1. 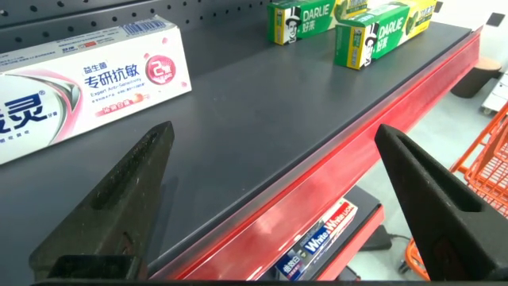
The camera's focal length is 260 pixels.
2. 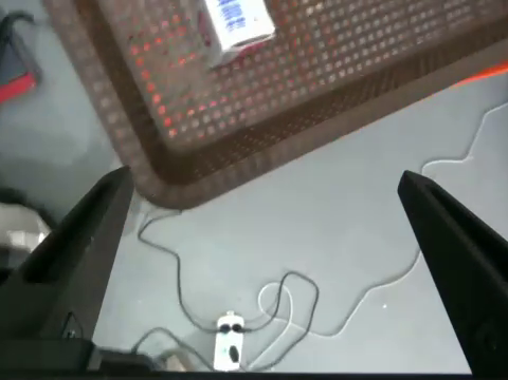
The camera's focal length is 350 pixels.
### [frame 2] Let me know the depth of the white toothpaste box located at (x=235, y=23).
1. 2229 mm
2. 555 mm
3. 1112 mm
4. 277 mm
4

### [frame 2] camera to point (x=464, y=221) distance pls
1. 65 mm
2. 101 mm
2

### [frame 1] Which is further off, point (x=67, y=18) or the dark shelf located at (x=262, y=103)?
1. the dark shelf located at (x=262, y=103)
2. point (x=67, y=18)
2

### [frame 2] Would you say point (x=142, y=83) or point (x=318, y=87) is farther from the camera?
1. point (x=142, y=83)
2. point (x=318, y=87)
2

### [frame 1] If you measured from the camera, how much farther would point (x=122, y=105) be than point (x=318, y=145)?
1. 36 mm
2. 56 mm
1

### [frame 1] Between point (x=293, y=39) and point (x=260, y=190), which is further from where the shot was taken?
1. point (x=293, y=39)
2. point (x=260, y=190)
1

